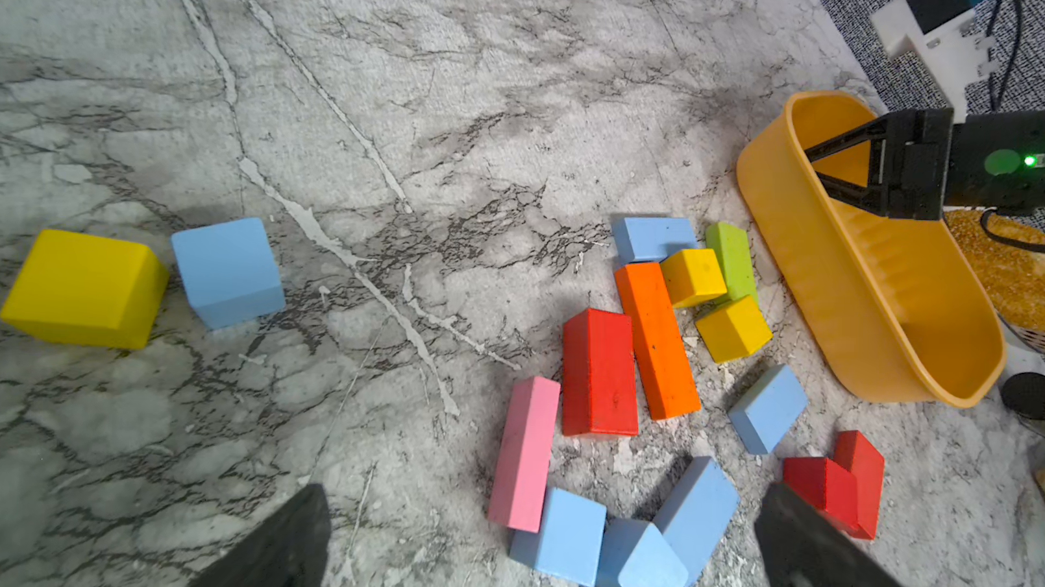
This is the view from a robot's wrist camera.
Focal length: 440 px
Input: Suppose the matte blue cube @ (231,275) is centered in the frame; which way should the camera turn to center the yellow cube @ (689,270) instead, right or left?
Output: Right.
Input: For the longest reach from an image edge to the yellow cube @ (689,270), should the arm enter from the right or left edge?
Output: Left.
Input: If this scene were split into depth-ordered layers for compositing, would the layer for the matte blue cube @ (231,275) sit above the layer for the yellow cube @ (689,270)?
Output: Yes.
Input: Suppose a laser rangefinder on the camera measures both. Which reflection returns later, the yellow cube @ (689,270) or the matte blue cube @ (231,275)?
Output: The yellow cube.
